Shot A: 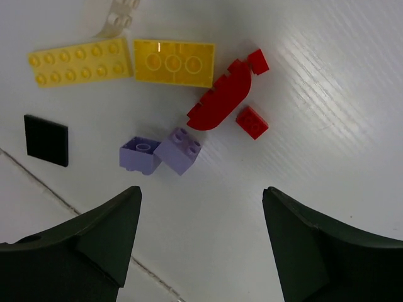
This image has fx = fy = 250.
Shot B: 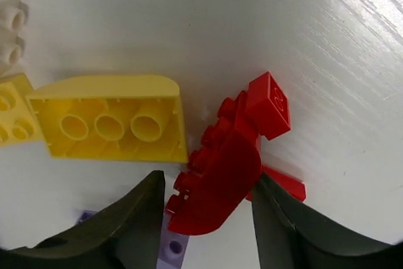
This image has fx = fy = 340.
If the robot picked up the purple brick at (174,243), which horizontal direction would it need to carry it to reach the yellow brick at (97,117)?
left
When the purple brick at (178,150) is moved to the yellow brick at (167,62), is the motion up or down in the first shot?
up
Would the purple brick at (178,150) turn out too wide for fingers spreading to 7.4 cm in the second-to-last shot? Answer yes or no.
No.
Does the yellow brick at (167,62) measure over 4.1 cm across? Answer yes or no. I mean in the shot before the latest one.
No.
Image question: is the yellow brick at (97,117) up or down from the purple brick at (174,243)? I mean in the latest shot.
up
